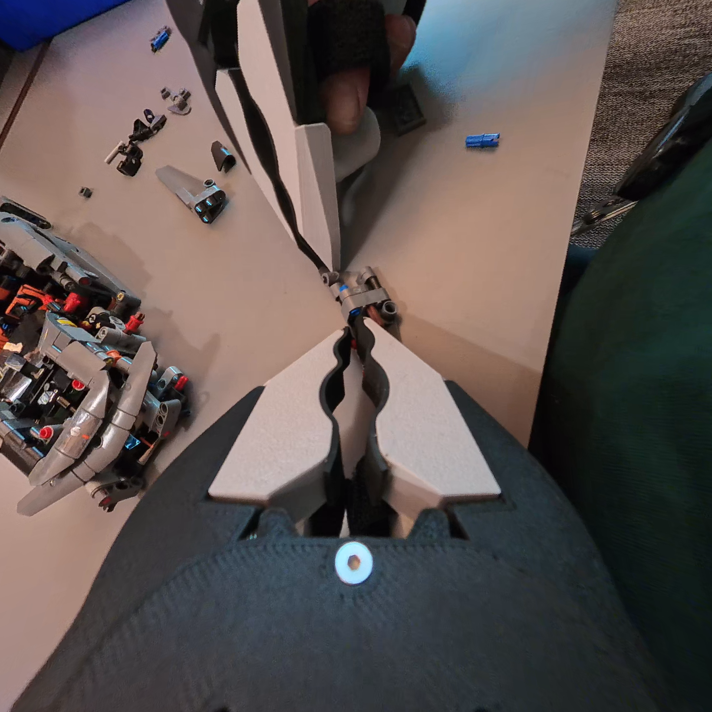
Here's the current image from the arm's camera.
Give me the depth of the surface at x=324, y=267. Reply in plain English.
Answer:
I'd estimate 16 cm.
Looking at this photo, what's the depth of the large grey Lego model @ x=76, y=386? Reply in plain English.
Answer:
I'd estimate 16 cm.
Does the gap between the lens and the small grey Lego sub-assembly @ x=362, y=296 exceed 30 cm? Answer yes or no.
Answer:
No.
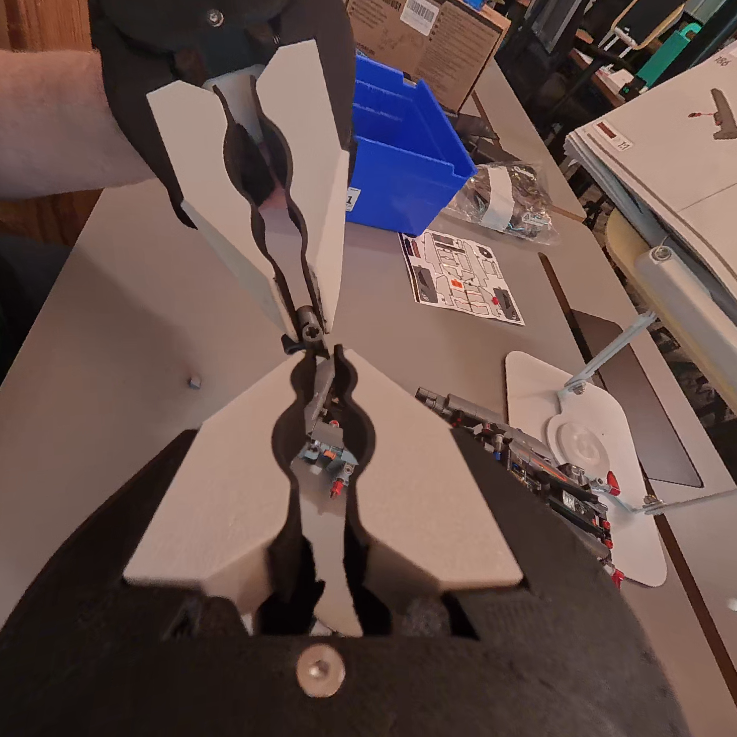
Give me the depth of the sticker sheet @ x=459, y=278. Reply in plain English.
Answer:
I'd estimate 54 cm.
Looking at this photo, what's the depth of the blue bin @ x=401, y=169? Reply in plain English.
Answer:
I'd estimate 46 cm.
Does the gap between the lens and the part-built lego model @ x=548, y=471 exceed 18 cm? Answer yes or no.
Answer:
Yes.
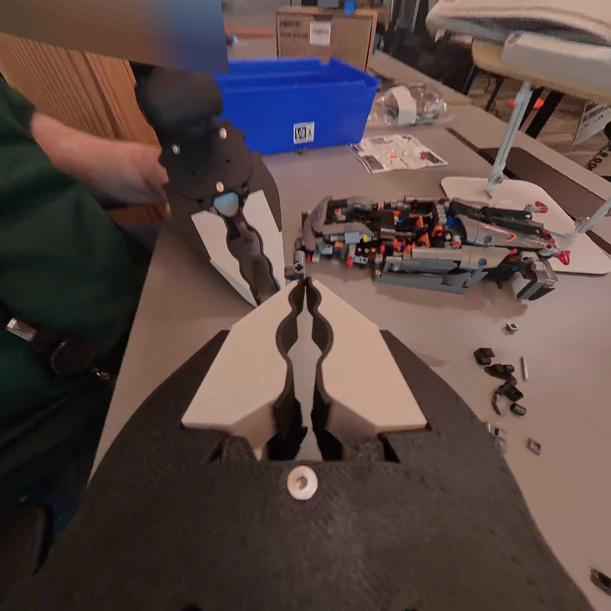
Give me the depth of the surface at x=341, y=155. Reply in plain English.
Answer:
I'd estimate 50 cm.
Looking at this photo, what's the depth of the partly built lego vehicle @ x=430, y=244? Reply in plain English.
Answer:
I'd estimate 29 cm.
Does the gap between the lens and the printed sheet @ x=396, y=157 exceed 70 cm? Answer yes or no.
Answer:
No.
